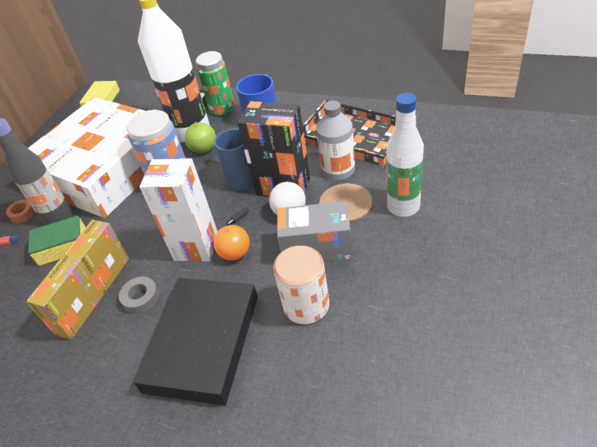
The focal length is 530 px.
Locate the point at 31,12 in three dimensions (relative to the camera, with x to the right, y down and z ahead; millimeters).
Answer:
(-638, -504, 1267)

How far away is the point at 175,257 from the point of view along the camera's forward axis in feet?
3.103

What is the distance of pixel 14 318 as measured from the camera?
2.991 ft

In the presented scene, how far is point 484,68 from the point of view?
2180mm

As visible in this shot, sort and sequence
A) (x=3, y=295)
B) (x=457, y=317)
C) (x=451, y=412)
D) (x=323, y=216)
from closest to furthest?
(x=451, y=412), (x=457, y=317), (x=323, y=216), (x=3, y=295)

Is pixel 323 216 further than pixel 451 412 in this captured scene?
Yes

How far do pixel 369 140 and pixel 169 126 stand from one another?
0.407m

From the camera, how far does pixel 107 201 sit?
104.8 centimetres

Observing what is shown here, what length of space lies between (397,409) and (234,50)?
2441mm

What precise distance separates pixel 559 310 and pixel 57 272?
77.3 cm

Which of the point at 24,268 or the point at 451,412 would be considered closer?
the point at 451,412

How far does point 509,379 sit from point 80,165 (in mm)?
847

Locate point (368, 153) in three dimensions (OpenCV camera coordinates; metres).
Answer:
(0.138, -0.139, 1.055)

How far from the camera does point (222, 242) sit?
2.956 feet

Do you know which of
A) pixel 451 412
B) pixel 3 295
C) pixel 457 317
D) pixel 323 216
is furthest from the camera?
pixel 3 295

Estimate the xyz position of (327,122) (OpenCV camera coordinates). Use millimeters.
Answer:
(53, -185, 968)

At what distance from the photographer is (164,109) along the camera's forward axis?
114.4 cm

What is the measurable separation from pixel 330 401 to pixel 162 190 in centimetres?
40.0

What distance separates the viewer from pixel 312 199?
1.019 metres

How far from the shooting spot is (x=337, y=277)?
0.885 m

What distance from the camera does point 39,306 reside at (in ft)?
2.631

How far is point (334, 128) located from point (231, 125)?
0.338m
